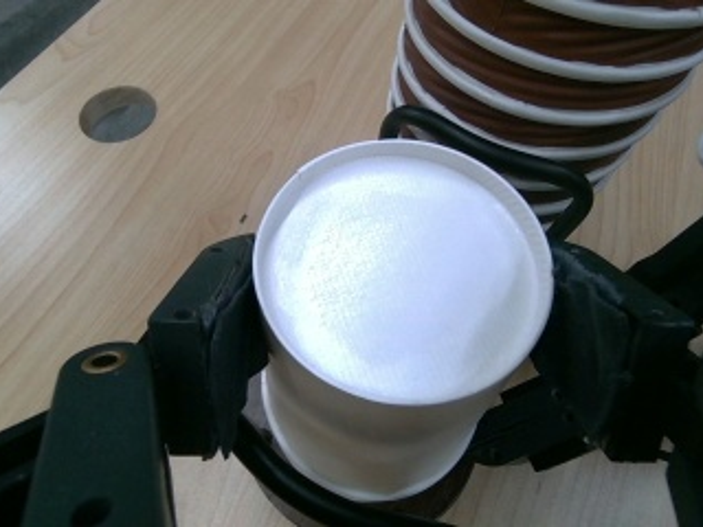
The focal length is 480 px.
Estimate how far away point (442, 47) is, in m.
0.133
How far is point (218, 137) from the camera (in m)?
0.302
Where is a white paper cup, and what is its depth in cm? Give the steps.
Location: (405, 260)
Edges: (266, 320), (543, 320)
Apparent span = 543 - 266 = 277 px
Real span ≈ 4.9 cm
Distance from the camera = focal length * real span / apparent span = 480 * 4.9 / 277 = 8.5 cm
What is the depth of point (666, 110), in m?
0.320
